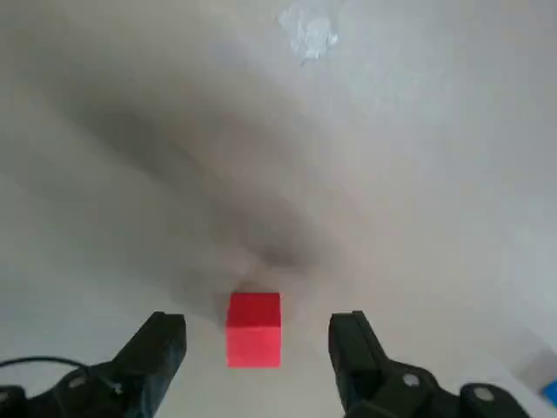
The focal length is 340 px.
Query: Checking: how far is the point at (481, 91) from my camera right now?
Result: Approx. 7.5 inches.
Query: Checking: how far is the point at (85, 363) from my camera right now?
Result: Approx. 10.1 inches.
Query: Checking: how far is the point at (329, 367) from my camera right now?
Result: Approx. 10.5 inches.
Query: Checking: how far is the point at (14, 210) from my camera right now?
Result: Approx. 8.2 inches.
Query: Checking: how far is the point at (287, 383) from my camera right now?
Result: Approx. 10.7 inches.
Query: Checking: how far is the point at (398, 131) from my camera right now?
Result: Approx. 7.8 inches.
